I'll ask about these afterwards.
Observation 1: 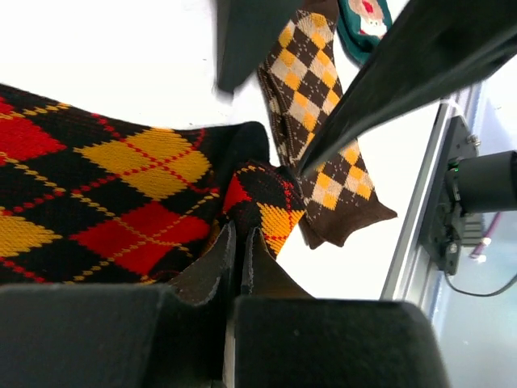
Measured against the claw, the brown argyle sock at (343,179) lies right.
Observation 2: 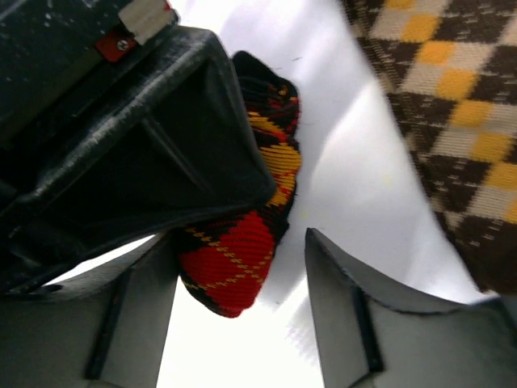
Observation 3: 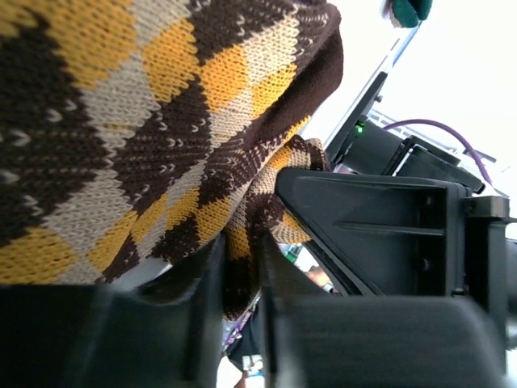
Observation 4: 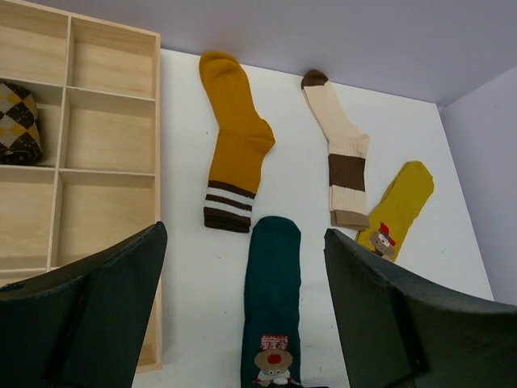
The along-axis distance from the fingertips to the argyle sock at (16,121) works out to nineteen centimetres.
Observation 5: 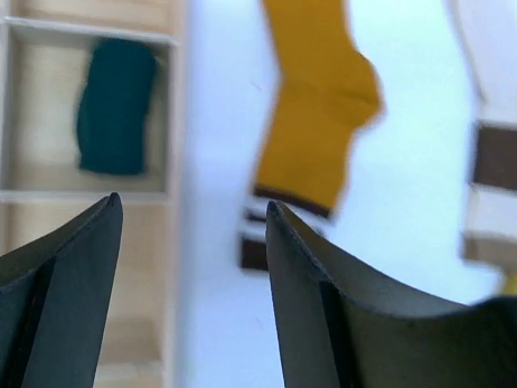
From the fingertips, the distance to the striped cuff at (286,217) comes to four centimetres.
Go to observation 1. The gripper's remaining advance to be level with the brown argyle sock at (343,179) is eight centimetres.
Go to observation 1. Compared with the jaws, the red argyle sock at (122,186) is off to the left.
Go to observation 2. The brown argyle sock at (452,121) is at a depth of thirteen centimetres.
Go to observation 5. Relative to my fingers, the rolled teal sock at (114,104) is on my left.
